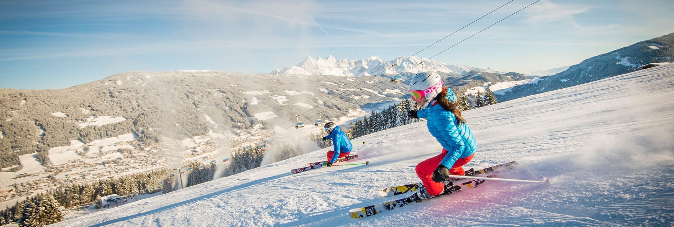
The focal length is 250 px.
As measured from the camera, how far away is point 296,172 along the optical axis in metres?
9.40

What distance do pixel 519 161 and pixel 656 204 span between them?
197 centimetres

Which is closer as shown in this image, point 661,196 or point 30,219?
point 661,196

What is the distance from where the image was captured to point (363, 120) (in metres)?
55.7

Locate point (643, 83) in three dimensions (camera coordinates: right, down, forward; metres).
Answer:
(14.22, -1.41, 11.73)

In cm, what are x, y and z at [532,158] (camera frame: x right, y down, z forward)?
(337, 78, 435)

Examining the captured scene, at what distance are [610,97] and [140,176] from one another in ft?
304

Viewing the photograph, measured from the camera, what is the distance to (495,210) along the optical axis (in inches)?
120

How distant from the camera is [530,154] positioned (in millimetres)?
4668

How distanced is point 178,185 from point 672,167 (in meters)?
92.3

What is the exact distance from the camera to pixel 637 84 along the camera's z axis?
1183 cm

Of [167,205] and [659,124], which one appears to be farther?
[167,205]

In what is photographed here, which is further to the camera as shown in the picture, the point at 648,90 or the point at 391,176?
the point at 648,90

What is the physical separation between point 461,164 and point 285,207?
3.35 metres

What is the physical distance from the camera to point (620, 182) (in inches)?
114

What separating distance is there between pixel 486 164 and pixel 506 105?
1634 centimetres

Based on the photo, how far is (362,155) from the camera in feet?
33.4

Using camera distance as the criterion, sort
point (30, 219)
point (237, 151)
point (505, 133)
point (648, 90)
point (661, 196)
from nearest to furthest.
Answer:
point (661, 196) → point (505, 133) → point (648, 90) → point (30, 219) → point (237, 151)

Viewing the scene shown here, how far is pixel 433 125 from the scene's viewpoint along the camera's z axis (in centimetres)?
367

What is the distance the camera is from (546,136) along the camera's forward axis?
6.06 metres

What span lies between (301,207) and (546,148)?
4.87 m

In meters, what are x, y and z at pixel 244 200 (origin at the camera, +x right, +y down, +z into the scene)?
(-2.39, 2.27, 6.54)

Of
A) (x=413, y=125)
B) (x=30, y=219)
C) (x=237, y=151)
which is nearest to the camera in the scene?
(x=413, y=125)
